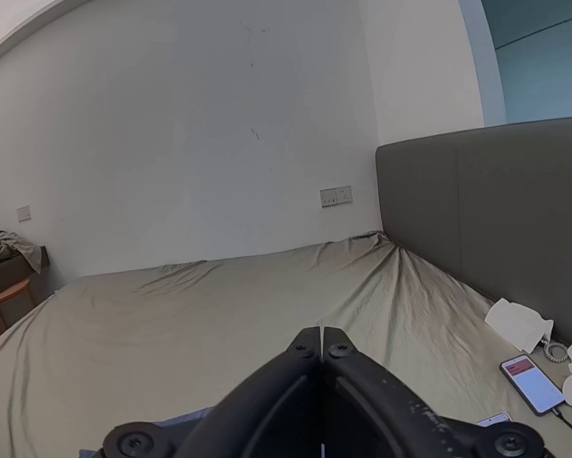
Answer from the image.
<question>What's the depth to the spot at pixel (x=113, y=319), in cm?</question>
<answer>92.2 cm from the camera.</answer>
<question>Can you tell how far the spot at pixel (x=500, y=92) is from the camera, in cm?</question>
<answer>It's roughly 58.4 cm from the lens.</answer>
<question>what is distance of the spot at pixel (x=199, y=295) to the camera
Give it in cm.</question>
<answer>I'd estimate 107.2 cm.</answer>
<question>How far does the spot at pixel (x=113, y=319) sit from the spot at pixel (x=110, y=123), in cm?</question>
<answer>I get 108.9 cm.</answer>
